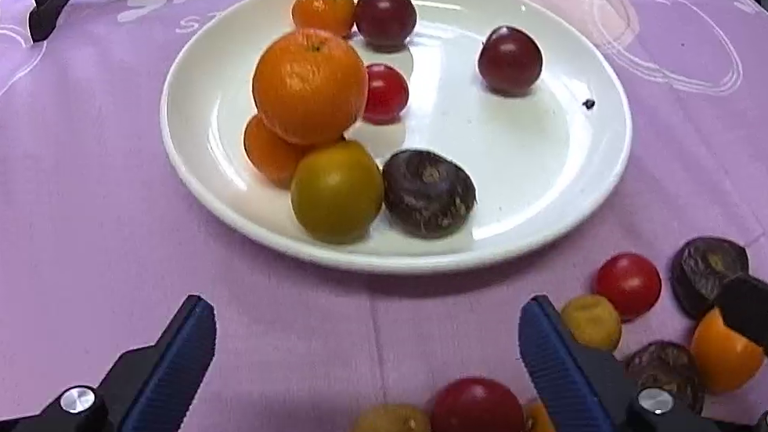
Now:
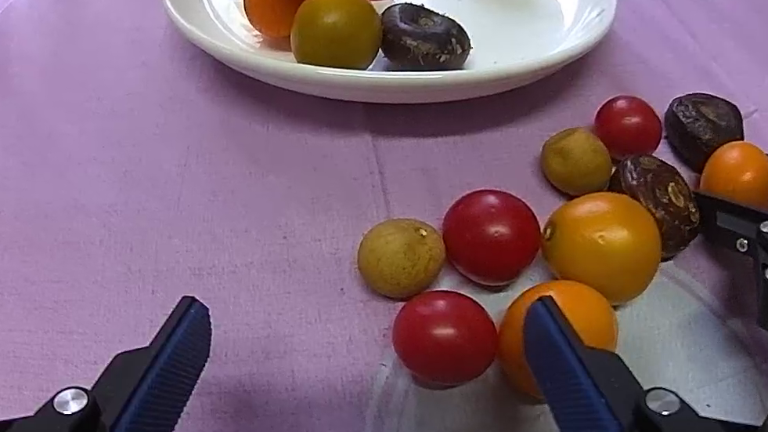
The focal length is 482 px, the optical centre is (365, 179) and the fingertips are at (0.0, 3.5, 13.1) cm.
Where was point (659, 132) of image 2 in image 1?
[660, 293]
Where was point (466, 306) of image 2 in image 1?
out of view
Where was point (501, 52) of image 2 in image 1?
[507, 197]
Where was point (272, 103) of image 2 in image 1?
[272, 250]
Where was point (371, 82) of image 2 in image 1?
[369, 267]
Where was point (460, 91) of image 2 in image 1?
[461, 265]
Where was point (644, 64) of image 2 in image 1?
[656, 189]
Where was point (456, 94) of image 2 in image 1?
[456, 267]
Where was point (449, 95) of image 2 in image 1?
[449, 268]
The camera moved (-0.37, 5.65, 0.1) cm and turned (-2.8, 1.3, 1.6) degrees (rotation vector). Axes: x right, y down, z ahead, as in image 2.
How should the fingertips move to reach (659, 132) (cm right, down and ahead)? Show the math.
Match in image 1: (660, 293)
Lens distortion: too large to triangulate
Estimated depth ≈ 18.1 cm
Right of the camera ≈ 12.8 cm
Down from the camera ≈ -2.1 cm
From the fingertips = (right, down, depth) - fingertips = (12.8, -2.1, 18.1) - (0.0, 3.5, 13.1) = (12.8, -5.6, 5.0) cm
If I closed now, would that point be between the fingertips? no
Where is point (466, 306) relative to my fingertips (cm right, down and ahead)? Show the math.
Match in image 1: out of view, so can't triangulate
Estimated depth ≈ 13.0 cm
Right of the camera = (x - centre x) × depth / focal length = (466 - 365) × 13.0 / 482 = 2.7 cm
Down from the camera = (y - centre y) × depth / focal length = (306 - 179) × 13.0 / 482 = 3.4 cm
From the fingertips = (right, down, depth) - fingertips = (2.7, 3.4, 13.0) - (0.0, 3.5, 13.1) = (2.7, -0.1, -0.1) cm
If I closed now, would that point be between the fingertips? maybe
